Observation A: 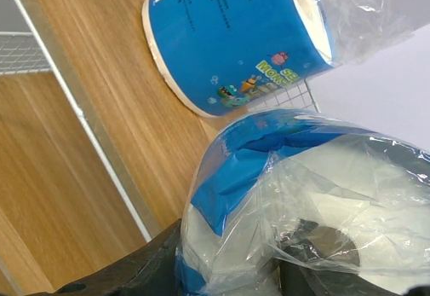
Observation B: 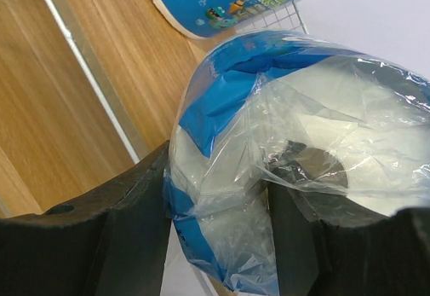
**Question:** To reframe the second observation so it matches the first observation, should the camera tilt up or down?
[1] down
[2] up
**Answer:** 2

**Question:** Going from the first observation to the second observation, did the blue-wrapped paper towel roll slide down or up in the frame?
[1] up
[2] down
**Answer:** 1

